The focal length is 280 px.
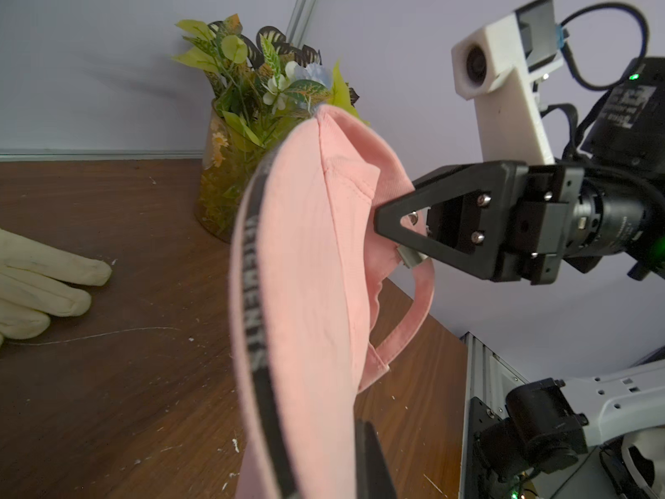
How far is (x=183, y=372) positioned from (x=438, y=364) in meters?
0.43

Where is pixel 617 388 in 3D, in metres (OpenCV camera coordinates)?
(0.344, 0.155, 0.319)

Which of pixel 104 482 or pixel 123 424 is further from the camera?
pixel 123 424

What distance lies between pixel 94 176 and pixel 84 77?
12.1 centimetres

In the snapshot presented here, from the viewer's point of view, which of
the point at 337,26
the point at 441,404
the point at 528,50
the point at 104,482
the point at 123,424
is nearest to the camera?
the point at 528,50

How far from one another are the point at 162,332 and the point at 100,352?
0.180 feet

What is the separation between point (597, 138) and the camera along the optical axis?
0.642 feet

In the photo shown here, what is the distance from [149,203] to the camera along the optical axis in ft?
1.47

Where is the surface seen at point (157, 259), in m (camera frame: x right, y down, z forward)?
(-0.232, 0.014, 0.376)

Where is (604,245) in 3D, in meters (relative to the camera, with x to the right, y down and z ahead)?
(0.189, -0.003, 0.192)

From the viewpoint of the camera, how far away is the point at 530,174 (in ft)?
0.54

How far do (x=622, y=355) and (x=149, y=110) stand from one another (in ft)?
3.23

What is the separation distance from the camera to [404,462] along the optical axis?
1.084 feet

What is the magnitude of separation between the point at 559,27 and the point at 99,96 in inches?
21.35

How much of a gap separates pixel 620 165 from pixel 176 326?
417 mm

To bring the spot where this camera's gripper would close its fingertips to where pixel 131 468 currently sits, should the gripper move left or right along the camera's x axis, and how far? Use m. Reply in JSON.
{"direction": "left", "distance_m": 0.164}

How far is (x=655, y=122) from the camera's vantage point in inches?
6.78

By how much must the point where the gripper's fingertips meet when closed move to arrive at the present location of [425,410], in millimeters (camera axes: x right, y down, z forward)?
(143, 175, 323)

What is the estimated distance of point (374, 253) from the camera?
0.17 metres

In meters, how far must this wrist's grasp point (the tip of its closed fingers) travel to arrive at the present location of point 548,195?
0.16

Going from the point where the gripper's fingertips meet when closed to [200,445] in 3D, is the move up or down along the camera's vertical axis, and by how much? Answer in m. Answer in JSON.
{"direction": "down", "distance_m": 0.112}

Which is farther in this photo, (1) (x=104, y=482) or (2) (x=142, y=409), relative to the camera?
(2) (x=142, y=409)

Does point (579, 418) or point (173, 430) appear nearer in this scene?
point (173, 430)

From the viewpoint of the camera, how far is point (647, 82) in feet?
0.57

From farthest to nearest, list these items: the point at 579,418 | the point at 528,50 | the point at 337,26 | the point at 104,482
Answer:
the point at 337,26 > the point at 579,418 > the point at 104,482 > the point at 528,50

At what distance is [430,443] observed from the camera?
0.37 m

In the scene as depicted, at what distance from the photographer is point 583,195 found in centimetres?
17.8
